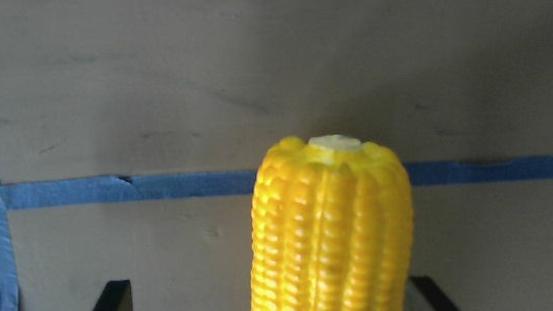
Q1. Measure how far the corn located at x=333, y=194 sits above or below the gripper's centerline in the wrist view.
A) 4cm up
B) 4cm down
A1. A)

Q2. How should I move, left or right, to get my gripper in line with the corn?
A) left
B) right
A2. B)

